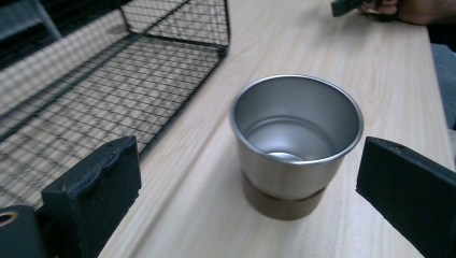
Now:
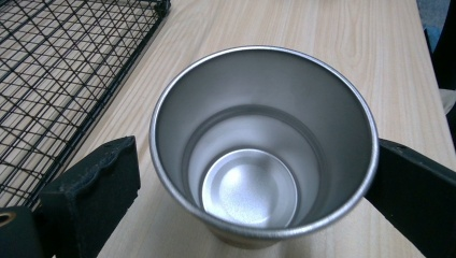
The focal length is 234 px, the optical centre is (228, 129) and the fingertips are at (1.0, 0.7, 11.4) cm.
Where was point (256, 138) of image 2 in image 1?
[289, 140]
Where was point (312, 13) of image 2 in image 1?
[340, 61]
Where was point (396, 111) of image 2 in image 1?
[406, 136]
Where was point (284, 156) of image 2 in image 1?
[307, 158]
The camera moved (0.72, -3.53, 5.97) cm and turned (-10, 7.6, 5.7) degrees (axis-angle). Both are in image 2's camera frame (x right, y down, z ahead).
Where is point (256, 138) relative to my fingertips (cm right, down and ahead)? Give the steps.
Match in image 1: (289, 140)
Lens distortion: small
With the camera's turn undone = (289, 140) rotated by (10, -7.6, -5.7) degrees = (256, 95)
Parallax in y = 95 - 138 = -43 px
Pixels from centre = 95 - 129 = -34 px
Depth = (focal length * move down - pixels from centre * move ahead) / parallax = (234 * (-3.53) - (-34) * 5.97) / (-43) = (-826.02 - (-202.98)) / (-43) = -623.04 / (-43) = 14.5 cm
Right of the camera = (x - centre x) * depth / focal length = (256 - 228) * 14.5 / 234 = 1.7 cm
Down from the camera = (y - centre y) * depth / focal length = (138 - 129) * 14.5 / 234 = 0.6 cm
From the fingertips = (right, down, depth) - fingertips = (1.7, 0.6, 14.5) - (1.0, 0.7, 11.4) = (0.7, -0.1, 3.1) cm
Between the fingers? no
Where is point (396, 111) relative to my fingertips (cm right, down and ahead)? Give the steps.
Match in image 1: (406, 136)
Lens distortion: small
With the camera's turn undone = (406, 136) rotated by (10, -7.6, -5.7) degrees = (361, 81)
Parallax in x = 361 - 396 = -35 px
Pixels from centre = 361 - 228 = 133 px
Depth = (focal length * move right - pixels from centre * move ahead) / parallax = (234 * 0.72 - 133 * 5.97) / (-35) = (168.48 - 794.01) / (-35) = -625.53 / (-35) = 17.9 cm
Right of the camera: about 13.0 cm
Down from the camera: about -1.4 cm
From the fingertips = (right, down, depth) - fingertips = (13.0, -1.4, 17.9) - (1.0, 0.7, 11.4) = (12.0, -2.1, 6.5) cm
Between the fingers? no
